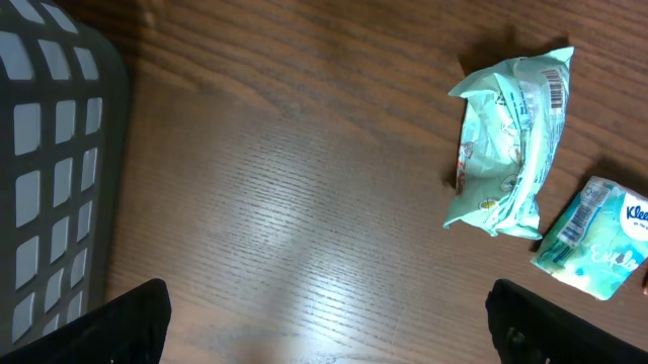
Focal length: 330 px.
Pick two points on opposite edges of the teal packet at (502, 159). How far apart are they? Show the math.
Actual size ≈ 11.2 cm
Edge pixels: (494, 235), (513, 59)
Size in the image = √((513 - 494)² + (235 - 59)²) = 177 px
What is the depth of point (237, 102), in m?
0.234
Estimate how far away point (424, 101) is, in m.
0.225
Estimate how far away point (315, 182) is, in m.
0.248
